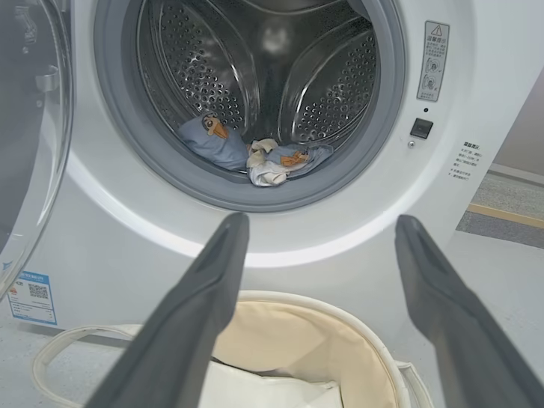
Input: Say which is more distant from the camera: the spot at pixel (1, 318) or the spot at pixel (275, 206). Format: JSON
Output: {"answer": "spot at pixel (1, 318)"}
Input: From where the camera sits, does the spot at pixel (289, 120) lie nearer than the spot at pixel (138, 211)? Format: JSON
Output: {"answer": false}
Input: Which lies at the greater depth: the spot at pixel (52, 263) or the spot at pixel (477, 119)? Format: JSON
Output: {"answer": "spot at pixel (52, 263)"}
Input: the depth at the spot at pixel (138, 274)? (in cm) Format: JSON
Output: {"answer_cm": 53.8}
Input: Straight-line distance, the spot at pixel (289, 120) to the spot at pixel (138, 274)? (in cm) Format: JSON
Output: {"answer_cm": 39.9}
